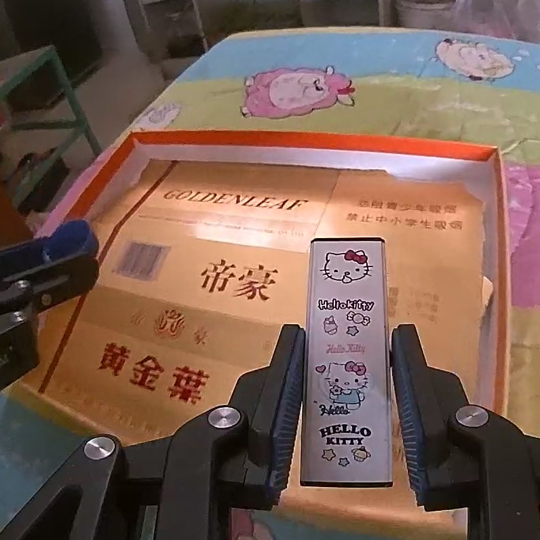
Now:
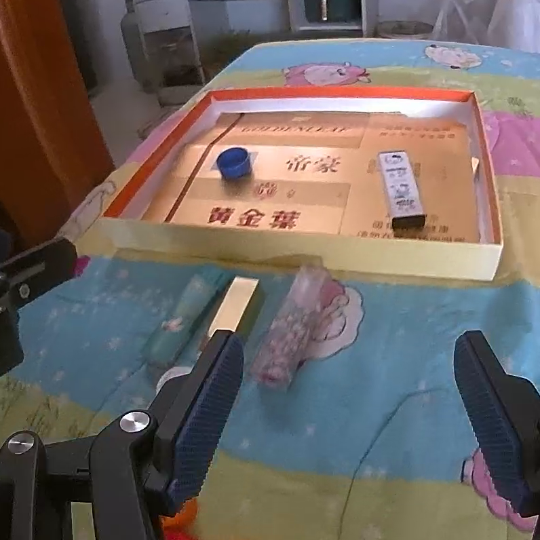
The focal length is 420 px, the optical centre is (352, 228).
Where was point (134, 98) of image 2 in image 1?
[138, 70]
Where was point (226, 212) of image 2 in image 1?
[120, 355]
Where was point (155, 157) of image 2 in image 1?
hidden
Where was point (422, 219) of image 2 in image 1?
hidden
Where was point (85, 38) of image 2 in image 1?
[89, 8]
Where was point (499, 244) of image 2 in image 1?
hidden
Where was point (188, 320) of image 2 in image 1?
hidden
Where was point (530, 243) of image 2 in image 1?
out of view
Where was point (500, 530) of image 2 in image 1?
out of view
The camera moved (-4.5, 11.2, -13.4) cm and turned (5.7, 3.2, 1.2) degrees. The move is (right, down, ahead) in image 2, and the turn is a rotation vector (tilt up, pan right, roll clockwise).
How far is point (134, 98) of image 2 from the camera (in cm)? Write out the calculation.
In image 1: (138, 70)
Lens distortion: too large to triangulate
Depth by eye ≈ 222.4 cm
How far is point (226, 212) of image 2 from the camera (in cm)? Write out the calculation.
In image 1: (120, 355)
Lens distortion: too large to triangulate
Depth by eye ≈ 33.4 cm
